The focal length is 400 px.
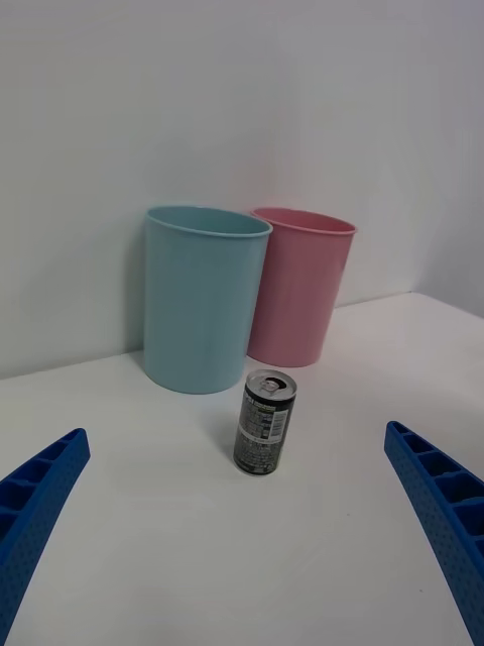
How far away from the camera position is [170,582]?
0.304 metres

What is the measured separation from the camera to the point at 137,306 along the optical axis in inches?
23.24

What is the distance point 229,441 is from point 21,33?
0.479 metres

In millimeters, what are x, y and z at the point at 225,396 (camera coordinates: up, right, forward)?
(-98, -21, 549)

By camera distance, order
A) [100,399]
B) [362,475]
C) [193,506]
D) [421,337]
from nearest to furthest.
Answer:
[193,506], [362,475], [100,399], [421,337]

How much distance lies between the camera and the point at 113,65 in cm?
44.7

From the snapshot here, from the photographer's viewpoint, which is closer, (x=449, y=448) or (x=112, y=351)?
(x=449, y=448)

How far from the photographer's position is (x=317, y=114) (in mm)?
641

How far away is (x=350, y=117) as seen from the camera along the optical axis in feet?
2.247

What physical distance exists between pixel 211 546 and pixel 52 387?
0.300 metres

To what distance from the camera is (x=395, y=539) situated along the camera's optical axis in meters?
0.363

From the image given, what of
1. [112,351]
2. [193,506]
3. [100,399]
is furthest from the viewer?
[112,351]

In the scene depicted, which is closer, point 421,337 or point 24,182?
point 24,182

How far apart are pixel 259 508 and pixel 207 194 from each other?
42.6 centimetres

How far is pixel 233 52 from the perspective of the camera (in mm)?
522

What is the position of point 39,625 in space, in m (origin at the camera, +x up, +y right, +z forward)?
(-0.205, -0.137, 0.268)

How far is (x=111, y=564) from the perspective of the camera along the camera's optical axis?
12.31 inches

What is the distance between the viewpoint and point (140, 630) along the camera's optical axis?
271 mm

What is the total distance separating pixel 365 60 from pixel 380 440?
60.6cm

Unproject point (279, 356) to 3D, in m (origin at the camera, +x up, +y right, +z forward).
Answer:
(-0.050, 0.063, 0.632)

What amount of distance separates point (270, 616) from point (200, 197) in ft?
1.642

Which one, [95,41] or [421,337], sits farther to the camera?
[421,337]

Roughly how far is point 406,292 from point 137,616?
995 millimetres
